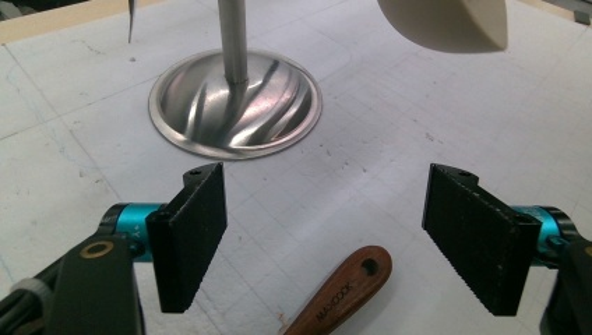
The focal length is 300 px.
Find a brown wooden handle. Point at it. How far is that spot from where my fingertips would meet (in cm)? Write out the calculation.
Where the fingertips would meet: at (321, 187), depth ≈ 11.4 cm
Brown wooden handle: at (358, 278), depth ≈ 16.5 cm
Ahead = object depth - fingertip depth = 16.5 - 11.4 = 5.1 cm
Right of the fingertips ≈ 2.4 cm
Down from the fingertips ≈ 5.3 cm
Total distance = √(ahead² + right² + down²) = √(5.1² + 2.4² + 5.3²) = 7.7 cm
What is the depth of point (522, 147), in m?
0.262
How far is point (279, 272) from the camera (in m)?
0.176
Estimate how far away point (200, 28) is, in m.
0.333
